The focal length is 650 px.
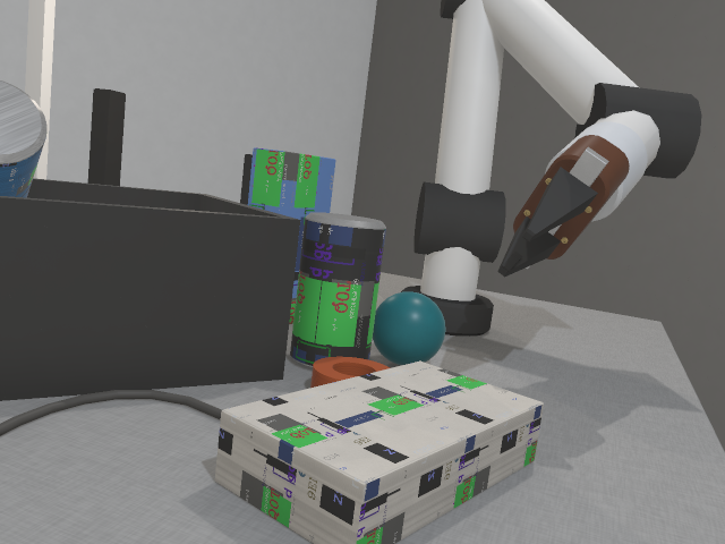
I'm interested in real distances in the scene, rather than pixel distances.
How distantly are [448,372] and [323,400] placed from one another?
0.363 ft

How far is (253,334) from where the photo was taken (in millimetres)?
463

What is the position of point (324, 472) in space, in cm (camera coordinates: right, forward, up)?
(-1.6, 27.0, -8.3)

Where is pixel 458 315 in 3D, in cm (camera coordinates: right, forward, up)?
(10.1, 68.6, -4.6)

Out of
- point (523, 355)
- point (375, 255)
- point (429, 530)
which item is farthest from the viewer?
point (523, 355)

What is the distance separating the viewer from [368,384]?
0.377 meters

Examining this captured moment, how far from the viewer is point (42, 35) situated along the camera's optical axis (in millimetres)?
1718

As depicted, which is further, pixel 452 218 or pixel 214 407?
pixel 452 218

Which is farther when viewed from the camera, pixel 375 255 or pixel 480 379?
pixel 480 379

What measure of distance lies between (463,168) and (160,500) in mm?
499

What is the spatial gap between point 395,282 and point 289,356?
0.469m

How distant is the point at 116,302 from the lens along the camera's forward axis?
40.7cm

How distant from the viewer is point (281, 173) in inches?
23.52

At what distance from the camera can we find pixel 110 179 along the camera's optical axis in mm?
1906

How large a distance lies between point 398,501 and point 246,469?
2.91 inches

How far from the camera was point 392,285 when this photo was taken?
97.1 cm

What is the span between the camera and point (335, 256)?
49.3 centimetres
